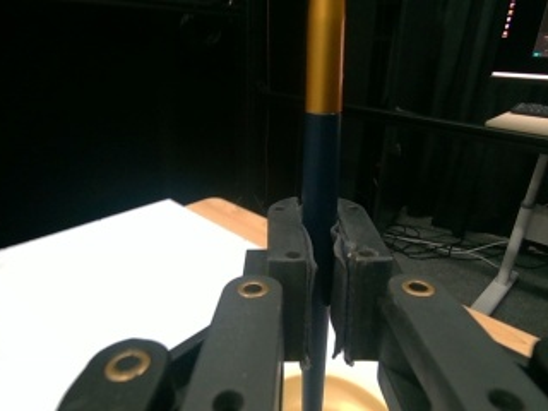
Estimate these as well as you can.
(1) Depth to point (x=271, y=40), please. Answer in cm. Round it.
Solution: It's 144 centimetres away.
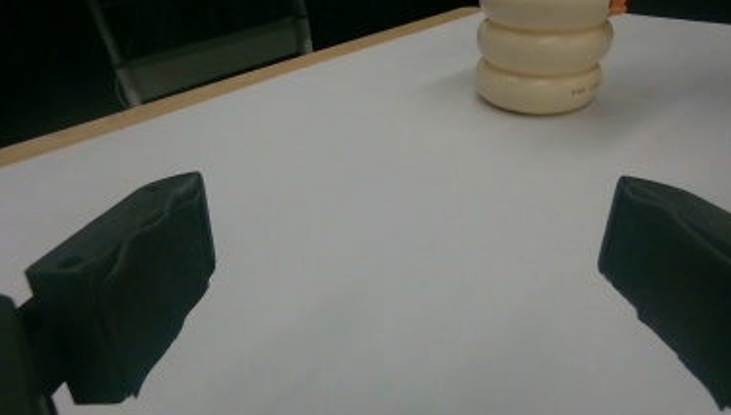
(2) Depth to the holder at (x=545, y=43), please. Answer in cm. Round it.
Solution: It's 30 centimetres away.
